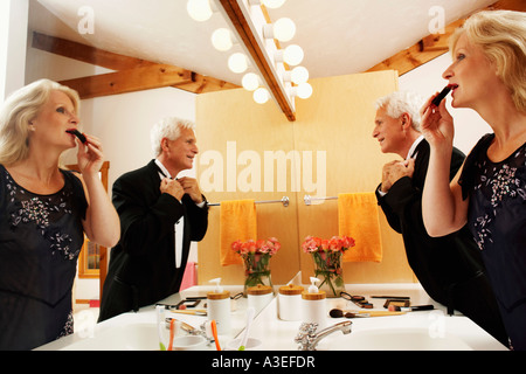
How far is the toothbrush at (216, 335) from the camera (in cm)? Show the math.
Edge pixels: (212, 320), (218, 350)
True span across the line of sight ≈ 7.9 cm
Apparent span = √((218 − 212)² + (350 − 320)²) = 31 px
Focal length ≈ 330 px
Depth = focal length × true span ÷ apparent span = 330 × 7.9 ÷ 31 = 84.1 cm
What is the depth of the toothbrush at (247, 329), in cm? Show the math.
Edge pixels: (253, 307), (241, 350)
True span across the line of sight ≈ 11.4 cm
Apparent span = √((253 − 241)² + (350 − 307)²) = 45 px
Depth = focal length × true span ÷ apparent span = 330 × 11.4 ÷ 45 = 83.6 cm
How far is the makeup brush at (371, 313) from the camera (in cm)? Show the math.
Edge pixels: (328, 313), (405, 313)
True span across the line of sight ≈ 27.8 cm
Apparent span = 405 − 328 = 77 px
Depth = focal length × true span ÷ apparent span = 330 × 27.8 ÷ 77 = 119.1 cm
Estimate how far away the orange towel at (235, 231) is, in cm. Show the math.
Edge pixels: (239, 199), (239, 264)
True span across the line of sight ≈ 26.5 cm
Apparent span = 264 − 199 = 65 px
Depth = focal length × true span ÷ apparent span = 330 × 26.5 ÷ 65 = 134.5 cm
